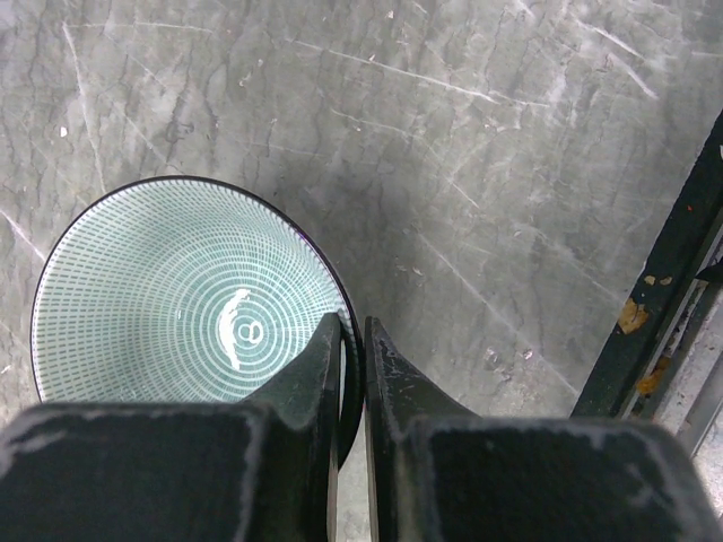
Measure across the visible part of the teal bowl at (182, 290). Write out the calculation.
Actual size ≈ 10.2 cm
Edges: (41, 277), (356, 324)
Size in the image = sqrt((356 - 41)^2 + (324 - 277)^2) = 318 px
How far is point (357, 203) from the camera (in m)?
0.18
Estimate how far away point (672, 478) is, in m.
0.03
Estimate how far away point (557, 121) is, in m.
0.17
